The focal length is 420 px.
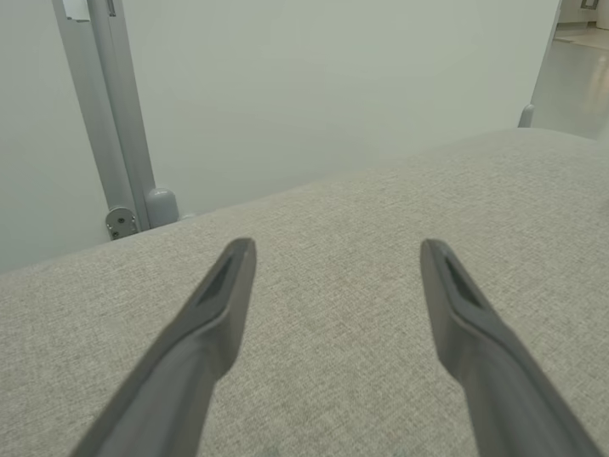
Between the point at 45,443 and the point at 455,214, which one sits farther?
the point at 455,214

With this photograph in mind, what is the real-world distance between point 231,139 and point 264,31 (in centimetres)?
15.7

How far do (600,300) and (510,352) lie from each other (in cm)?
19.6

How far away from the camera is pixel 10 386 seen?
174 mm

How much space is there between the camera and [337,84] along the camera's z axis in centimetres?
68.5

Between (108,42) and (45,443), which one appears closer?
(45,443)

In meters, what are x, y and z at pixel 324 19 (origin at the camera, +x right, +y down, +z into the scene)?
(0.031, -0.312, 0.619)

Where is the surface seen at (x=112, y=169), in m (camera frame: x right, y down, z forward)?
(-0.244, -0.075, 0.542)

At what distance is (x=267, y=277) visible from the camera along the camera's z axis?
235 millimetres

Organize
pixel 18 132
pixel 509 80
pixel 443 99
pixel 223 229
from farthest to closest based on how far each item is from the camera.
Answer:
pixel 509 80, pixel 443 99, pixel 18 132, pixel 223 229

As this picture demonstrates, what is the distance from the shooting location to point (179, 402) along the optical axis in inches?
2.63

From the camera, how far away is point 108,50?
48.6cm

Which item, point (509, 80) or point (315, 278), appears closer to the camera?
point (315, 278)

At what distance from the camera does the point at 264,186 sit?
694 mm

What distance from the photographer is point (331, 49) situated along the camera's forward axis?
0.65m

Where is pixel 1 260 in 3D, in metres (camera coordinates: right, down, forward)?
(-0.363, 0.039, 0.507)

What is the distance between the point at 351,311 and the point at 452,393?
6.1 cm

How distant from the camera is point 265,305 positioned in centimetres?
21.4

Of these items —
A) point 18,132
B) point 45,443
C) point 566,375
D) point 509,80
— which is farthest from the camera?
point 509,80

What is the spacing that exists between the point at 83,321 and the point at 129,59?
397 millimetres

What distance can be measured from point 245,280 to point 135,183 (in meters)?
0.53

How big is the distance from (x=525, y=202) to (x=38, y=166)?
51.2 cm

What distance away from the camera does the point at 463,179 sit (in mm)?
358
